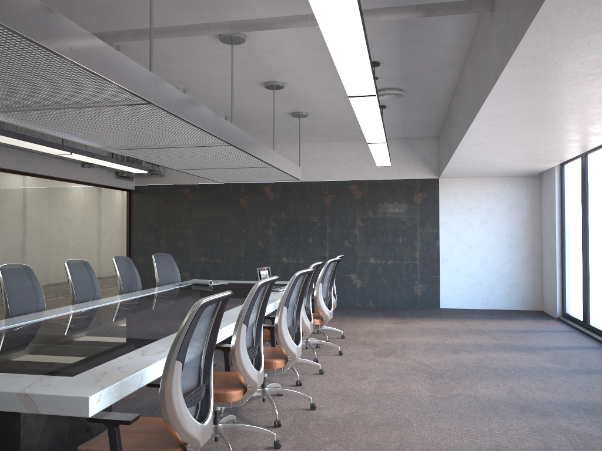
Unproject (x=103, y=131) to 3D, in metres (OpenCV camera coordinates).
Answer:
(-1.68, -0.80, 4.43)

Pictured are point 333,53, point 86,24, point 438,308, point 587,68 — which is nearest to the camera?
point 333,53

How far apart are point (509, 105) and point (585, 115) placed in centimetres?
96

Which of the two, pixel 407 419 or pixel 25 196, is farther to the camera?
pixel 25 196

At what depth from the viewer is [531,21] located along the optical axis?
2742mm

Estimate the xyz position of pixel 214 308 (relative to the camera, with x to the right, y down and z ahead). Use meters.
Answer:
(-0.44, 0.42, 2.63)

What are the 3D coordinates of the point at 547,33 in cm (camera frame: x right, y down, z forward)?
(136, -106, 287)

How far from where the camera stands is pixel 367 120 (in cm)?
462

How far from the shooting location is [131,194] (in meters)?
11.5

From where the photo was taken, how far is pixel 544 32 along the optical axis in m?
2.85

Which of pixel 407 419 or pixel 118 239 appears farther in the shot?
pixel 118 239

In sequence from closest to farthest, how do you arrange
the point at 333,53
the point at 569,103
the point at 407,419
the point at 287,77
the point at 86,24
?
the point at 333,53 → the point at 407,419 → the point at 569,103 → the point at 86,24 → the point at 287,77

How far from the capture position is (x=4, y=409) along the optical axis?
2272mm

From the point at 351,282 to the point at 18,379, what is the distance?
8.39 meters

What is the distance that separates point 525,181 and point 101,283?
8.51 meters

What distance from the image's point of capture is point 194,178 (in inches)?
442

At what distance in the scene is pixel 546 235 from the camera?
948 cm

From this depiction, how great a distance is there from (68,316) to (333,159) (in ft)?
23.2

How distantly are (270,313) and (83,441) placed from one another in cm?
634

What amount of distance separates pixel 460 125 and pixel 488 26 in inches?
86.5

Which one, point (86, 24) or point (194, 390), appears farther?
point (86, 24)

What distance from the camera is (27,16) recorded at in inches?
89.3

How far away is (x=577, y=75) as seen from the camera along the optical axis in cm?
363
